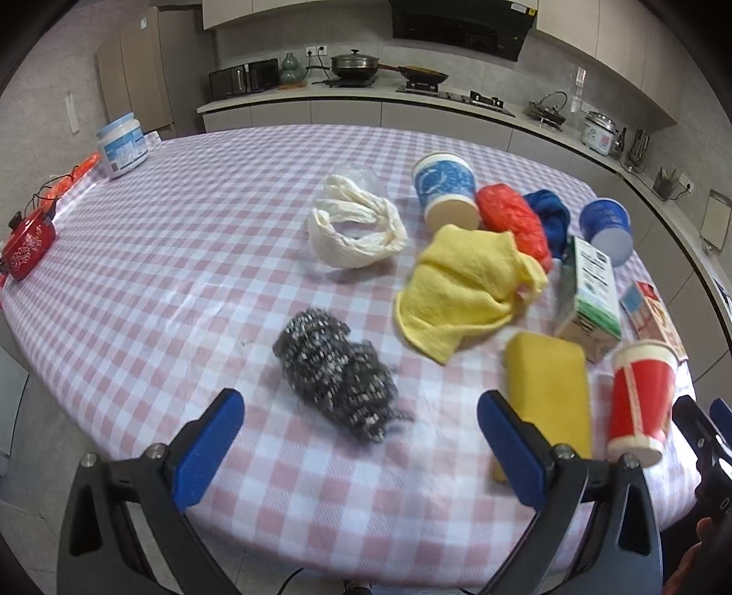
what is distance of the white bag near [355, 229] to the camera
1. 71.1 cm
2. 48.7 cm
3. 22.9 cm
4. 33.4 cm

3

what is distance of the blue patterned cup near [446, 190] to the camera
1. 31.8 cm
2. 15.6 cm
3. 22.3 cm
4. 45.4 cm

3

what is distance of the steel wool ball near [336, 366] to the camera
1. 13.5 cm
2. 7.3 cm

1

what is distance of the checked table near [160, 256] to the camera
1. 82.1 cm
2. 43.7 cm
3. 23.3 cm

3

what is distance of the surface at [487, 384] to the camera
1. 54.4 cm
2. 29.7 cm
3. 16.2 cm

3

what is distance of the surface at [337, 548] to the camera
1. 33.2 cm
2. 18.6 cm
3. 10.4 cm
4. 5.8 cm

3

